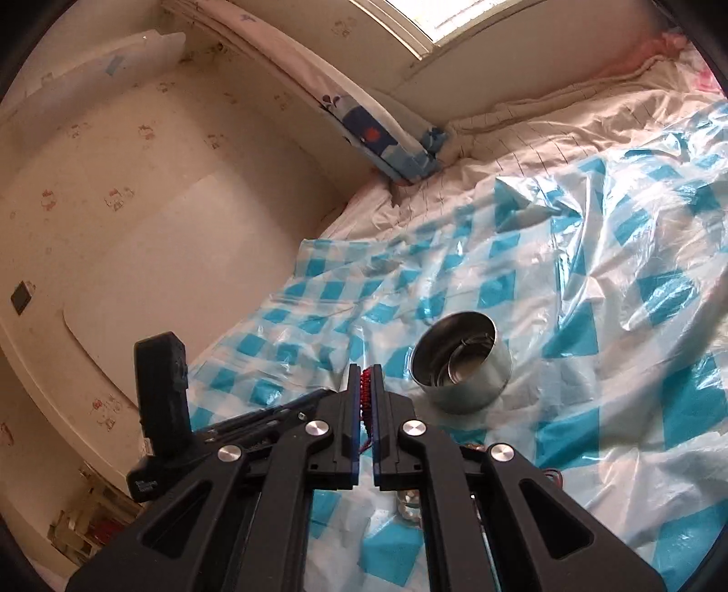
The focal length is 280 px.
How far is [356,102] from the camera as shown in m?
0.828

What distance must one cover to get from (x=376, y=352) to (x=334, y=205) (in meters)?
1.100

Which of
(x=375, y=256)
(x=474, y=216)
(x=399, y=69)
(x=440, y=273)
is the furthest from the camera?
(x=399, y=69)

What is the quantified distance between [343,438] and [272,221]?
3.787 feet

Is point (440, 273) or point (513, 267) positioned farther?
point (440, 273)

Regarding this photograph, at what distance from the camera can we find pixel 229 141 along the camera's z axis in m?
1.023

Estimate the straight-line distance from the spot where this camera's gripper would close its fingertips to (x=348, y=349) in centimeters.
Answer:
31.5

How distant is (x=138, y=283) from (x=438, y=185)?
105.3 centimetres

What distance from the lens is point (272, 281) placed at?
1.039 m

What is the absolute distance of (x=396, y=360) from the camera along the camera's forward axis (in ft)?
1.220

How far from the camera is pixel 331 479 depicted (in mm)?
66

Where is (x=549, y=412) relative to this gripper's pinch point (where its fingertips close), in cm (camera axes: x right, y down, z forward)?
(14.5, 4.8, 4.7)

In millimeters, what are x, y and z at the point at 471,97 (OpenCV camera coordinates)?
(389, -764, 765)

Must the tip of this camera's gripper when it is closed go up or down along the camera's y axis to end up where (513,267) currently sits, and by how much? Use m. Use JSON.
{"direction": "up", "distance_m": 0.088}

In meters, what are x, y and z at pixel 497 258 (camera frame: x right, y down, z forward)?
(0.200, -0.072, 0.391)

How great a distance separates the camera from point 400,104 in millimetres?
899

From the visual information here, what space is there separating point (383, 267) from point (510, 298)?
0.388 m

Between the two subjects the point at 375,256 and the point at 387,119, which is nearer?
the point at 375,256

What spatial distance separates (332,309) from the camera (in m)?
0.663

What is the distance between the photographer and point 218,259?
914 millimetres

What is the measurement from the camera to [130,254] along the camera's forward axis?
2.278ft

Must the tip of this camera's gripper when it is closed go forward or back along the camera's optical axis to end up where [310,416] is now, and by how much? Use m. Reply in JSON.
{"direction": "forward", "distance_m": 0.073}

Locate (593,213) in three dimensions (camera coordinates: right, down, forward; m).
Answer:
(0.301, -0.122, 0.265)

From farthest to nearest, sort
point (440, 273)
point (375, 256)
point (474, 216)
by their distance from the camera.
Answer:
point (375, 256)
point (474, 216)
point (440, 273)

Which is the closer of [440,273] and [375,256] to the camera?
[440,273]

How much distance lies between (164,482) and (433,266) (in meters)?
0.519

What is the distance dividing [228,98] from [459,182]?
1.278 metres
